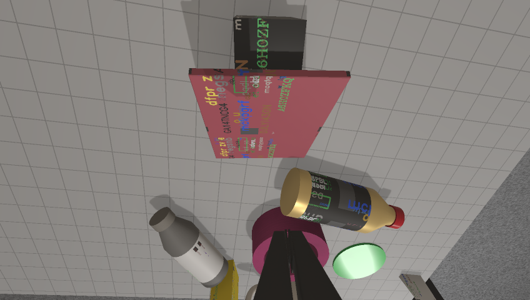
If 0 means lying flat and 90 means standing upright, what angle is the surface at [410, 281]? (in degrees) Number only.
90

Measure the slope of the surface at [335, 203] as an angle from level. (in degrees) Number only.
33

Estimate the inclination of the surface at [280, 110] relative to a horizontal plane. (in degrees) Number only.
37

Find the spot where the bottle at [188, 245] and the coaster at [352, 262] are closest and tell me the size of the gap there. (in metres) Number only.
0.180

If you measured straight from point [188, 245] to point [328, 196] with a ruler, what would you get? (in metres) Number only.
0.192

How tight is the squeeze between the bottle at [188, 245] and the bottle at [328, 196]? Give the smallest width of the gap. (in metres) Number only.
0.121

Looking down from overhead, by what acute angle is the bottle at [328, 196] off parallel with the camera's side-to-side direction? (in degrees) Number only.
20

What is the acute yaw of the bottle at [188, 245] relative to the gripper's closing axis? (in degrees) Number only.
65

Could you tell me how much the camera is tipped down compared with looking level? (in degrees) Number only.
60

